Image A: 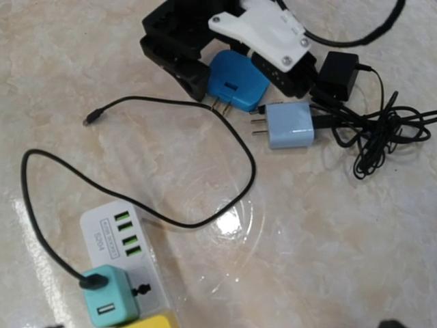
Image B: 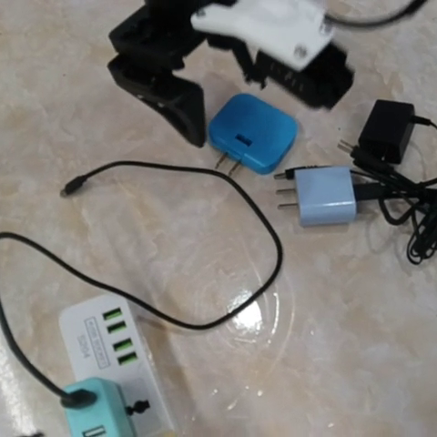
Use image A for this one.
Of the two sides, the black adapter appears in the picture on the right.
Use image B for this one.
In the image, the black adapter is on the right.
